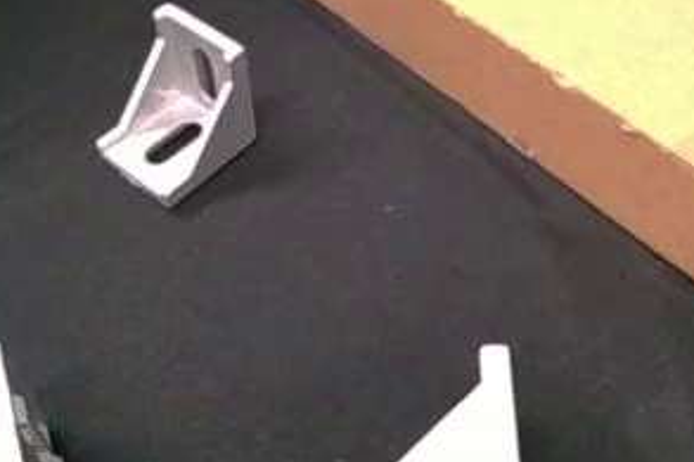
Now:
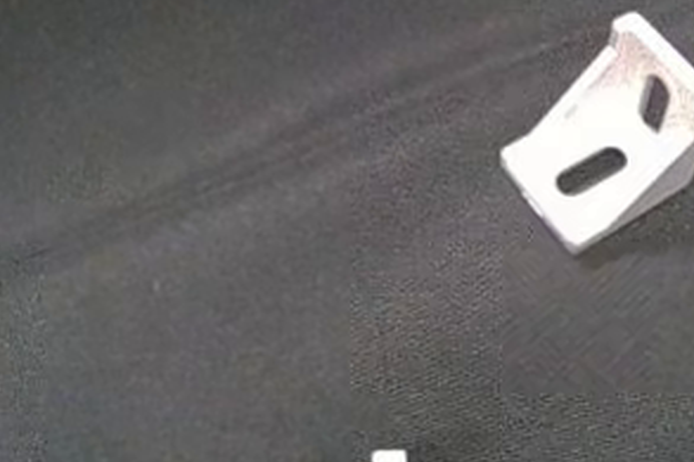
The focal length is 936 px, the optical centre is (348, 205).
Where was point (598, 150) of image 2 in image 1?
[178, 127]
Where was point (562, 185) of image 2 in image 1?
[152, 159]
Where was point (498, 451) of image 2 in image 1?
[125, 371]
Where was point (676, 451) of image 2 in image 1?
[273, 332]
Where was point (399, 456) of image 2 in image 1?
out of view
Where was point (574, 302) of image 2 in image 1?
[176, 244]
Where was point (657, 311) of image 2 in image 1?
[245, 235]
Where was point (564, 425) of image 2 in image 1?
[179, 337]
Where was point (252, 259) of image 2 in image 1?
out of view
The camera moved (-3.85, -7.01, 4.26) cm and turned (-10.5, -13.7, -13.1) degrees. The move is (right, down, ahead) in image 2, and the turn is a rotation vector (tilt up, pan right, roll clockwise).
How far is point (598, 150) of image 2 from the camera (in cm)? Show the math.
Same point in image 1: (178, 127)
Lens distortion: small
With the camera's turn undone = (178, 127) rotated by (10.5, 13.7, 13.1) degrees = (443, -60)
Disparity in y = -60 - 150 = -210 px
Pixels from centre = -60 - 205 = -265 px
Depth = (focal length * move down - pixels from centre * move ahead) / disparity = (936 * (-7.01) - (-265) * 4.26) / (-210) = (-6561.36 - (-1128.9)) / (-210) = -5432.46 / (-210) = 25.9 cm
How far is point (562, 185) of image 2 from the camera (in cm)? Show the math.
Same point in image 1: (152, 159)
Lens distortion: small
With the camera's turn undone = (152, 159) rotated by (10.5, 13.7, 13.1) degrees = (410, -32)
Disparity in y = -32 - 185 = -217 px
Pixels from centre = -32 - 205 = -237 px
Depth = (focal length * move down - pixels from centre * move ahead) / disparity = (936 * (-7.01) - (-237) * 4.26) / (-217) = (-6561.36 - (-1009.62)) / (-217) = -5551.74 / (-217) = 25.6 cm
